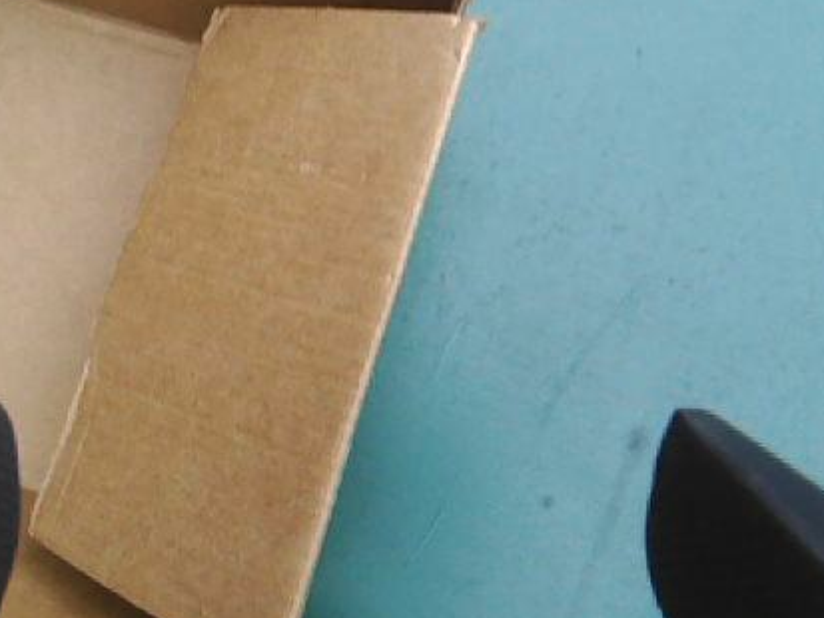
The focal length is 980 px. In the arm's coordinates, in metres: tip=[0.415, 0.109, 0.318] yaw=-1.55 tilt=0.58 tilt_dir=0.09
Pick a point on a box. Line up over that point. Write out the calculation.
Box: pixel (68, 132)
Going straight down, the gripper lands at: (347, 456)
Gap right in the image ≈ -0.110 m
Gap up in the image ≈ 0.115 m
Image right, in the arm's axes = (cos(yaw), sin(yaw)) = (cos(-1.55), sin(-1.55)) = (0.021, -1.000)
Image up, in the arm's axes = (-sin(yaw), cos(yaw)) = (1.000, 0.021)
Move = gap right × image right + gap up × image up = -0.110 × (0.021, -1.000) + 0.115 × (1.000, 0.021) = (0.113, 0.112) m
New position = tip + move = (0.415, 0.109) + (0.113, 0.112) = (0.528, 0.221) m
Distance to move = √(0.113² + 0.112²) = 0.159 m
Lined up already (within 0.02 m)? 0.159 ≥ 0.02, so no
